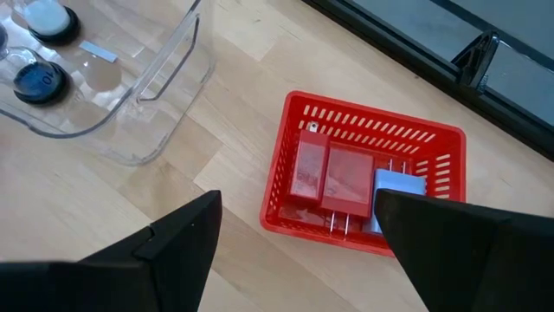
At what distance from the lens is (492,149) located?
0.293 m

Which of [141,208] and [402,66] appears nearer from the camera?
[141,208]

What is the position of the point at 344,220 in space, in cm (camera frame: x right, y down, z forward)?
(6.1, 5.8, 24.9)

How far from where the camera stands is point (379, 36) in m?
0.304

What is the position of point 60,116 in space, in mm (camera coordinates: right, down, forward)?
(-207, -37, 268)

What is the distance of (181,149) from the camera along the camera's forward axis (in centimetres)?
26.8

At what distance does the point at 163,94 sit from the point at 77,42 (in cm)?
11.1

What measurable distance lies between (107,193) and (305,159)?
0.589 ft

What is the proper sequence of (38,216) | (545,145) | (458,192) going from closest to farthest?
(458,192) → (38,216) → (545,145)

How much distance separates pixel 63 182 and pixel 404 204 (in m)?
0.283

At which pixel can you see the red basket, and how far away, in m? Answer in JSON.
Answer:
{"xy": [363, 187], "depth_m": 0.242}

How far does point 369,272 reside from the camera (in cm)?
24.9

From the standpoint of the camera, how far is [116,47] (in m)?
0.294

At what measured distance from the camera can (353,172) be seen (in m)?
0.243

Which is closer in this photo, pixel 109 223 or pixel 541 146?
pixel 109 223

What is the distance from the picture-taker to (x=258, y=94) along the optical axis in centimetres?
29.1

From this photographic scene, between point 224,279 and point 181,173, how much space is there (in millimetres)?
101

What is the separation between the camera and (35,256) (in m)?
0.232
